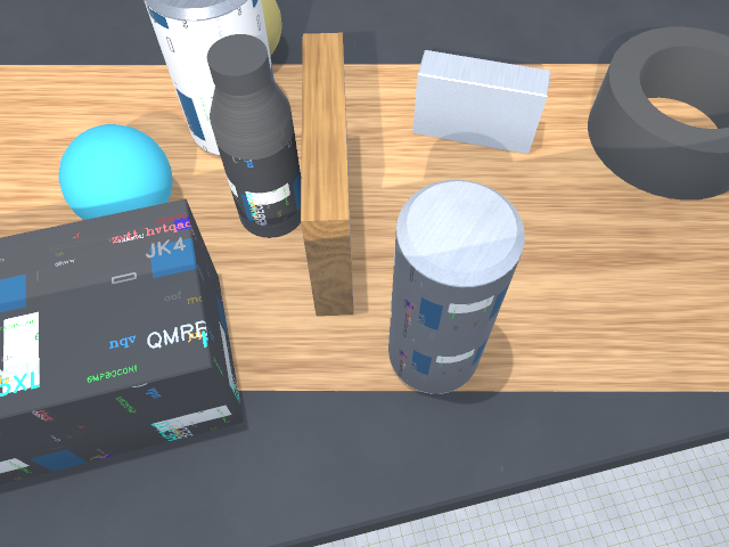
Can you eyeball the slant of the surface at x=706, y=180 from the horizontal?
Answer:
Approximately 90 deg
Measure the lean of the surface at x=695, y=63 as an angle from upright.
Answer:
Approximately 0 deg
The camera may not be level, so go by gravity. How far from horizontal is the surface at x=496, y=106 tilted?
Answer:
Approximately 90 deg
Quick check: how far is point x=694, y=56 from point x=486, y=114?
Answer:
Approximately 155 mm
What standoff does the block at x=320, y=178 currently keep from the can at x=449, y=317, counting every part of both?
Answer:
Approximately 27 mm
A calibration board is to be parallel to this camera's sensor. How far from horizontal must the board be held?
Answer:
Approximately 30 deg
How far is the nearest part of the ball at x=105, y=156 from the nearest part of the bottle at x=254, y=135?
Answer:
Approximately 38 mm
